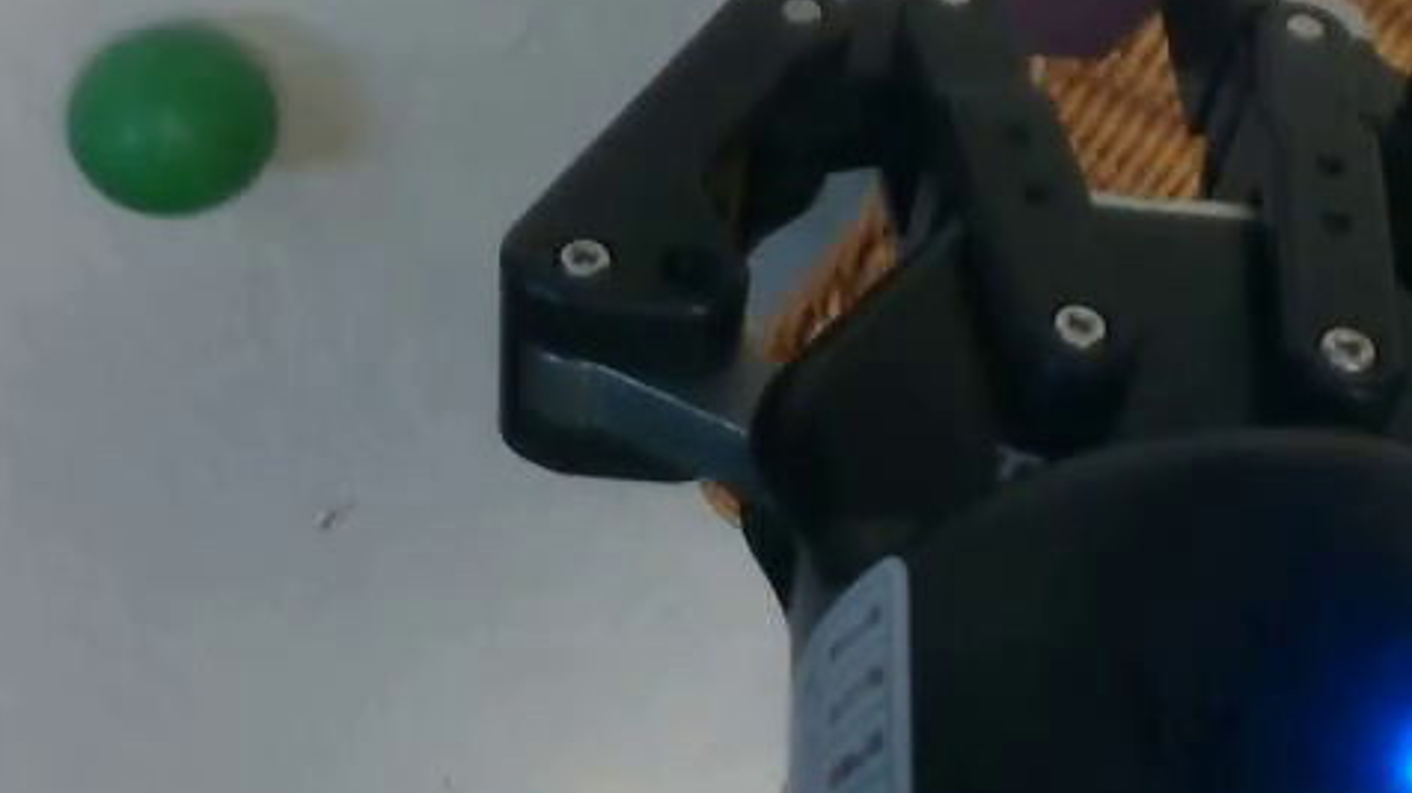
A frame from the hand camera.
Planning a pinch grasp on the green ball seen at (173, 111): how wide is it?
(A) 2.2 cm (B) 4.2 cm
B
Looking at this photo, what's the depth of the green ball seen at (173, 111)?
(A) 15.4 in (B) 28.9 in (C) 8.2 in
A
